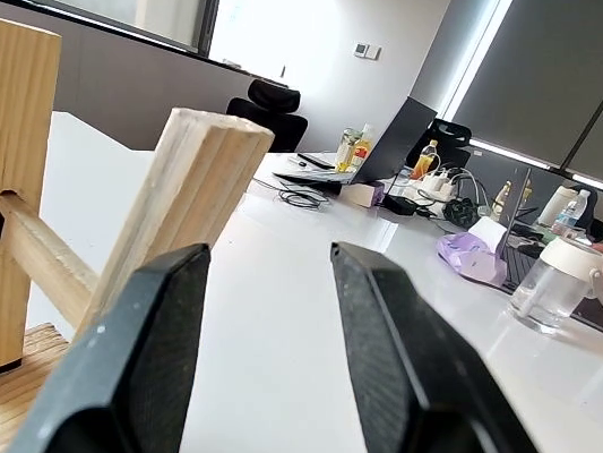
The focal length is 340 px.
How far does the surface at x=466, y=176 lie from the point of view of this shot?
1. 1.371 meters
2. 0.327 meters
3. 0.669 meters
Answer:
1. 1.371 meters
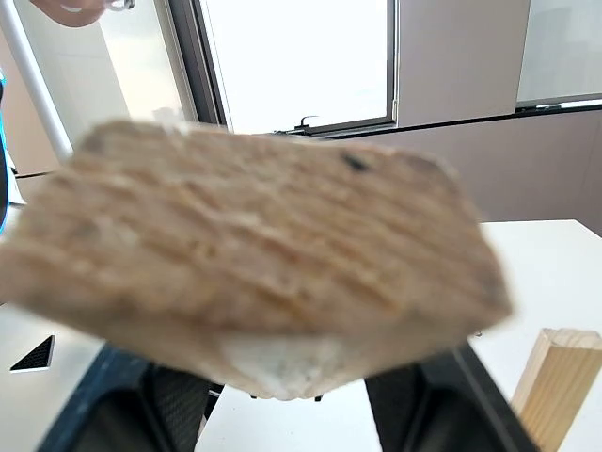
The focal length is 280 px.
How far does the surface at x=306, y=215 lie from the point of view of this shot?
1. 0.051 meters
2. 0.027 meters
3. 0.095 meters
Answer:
1. 0.051 meters
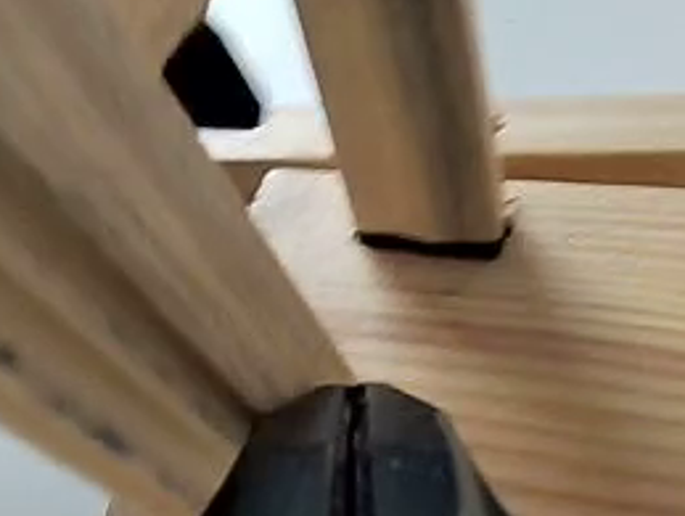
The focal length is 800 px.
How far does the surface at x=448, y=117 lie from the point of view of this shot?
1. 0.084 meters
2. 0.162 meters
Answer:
2. 0.162 meters
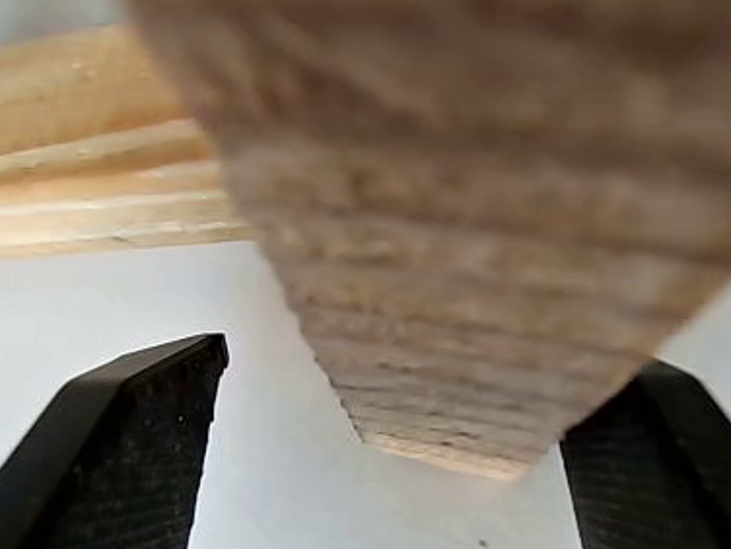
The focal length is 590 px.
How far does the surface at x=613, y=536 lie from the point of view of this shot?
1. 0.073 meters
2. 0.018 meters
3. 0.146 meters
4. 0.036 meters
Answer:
1. 0.073 meters
